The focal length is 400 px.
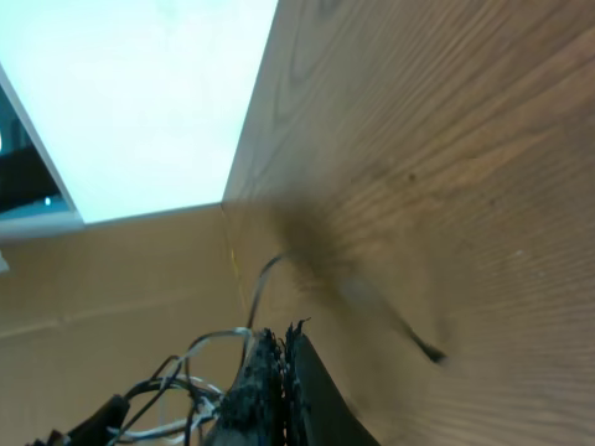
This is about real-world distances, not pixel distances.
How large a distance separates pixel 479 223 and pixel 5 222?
40.38 inches

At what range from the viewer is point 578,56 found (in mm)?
206

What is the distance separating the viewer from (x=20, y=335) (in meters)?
0.826

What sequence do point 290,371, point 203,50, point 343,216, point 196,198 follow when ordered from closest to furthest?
point 290,371, point 343,216, point 203,50, point 196,198

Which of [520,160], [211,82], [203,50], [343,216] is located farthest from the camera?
[211,82]

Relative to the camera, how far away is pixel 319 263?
1.786ft

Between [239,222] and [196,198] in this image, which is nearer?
[239,222]

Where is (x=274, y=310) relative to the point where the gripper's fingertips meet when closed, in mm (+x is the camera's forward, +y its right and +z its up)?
(692, -39, -136)

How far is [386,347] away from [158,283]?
679 millimetres

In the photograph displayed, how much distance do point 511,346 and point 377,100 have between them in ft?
0.721

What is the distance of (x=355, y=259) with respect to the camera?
451 millimetres

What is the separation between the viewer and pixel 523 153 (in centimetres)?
24.2

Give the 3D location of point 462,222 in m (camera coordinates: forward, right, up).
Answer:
(0.295, 0.117, 0.000)

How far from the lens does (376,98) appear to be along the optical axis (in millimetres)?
362

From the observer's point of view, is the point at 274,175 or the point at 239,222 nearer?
the point at 274,175

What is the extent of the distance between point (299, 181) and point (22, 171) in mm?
613

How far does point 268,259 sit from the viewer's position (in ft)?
2.494

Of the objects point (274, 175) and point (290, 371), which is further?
point (274, 175)

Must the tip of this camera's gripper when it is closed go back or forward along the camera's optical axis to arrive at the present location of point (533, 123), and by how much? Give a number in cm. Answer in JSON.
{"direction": "forward", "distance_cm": 13.9}

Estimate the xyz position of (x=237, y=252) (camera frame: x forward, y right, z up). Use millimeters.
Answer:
(992, -151, -72)

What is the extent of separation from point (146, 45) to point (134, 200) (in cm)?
48.6

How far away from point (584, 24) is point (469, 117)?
0.080 meters

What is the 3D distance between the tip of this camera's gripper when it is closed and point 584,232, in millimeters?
202

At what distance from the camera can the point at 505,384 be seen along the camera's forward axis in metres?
0.287

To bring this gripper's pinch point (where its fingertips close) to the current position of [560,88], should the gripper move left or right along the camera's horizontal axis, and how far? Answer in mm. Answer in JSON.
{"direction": "right", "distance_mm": 143}

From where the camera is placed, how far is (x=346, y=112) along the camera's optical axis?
413 mm

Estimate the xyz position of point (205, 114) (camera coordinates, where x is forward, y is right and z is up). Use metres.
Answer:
(0.701, -0.165, 0.192)
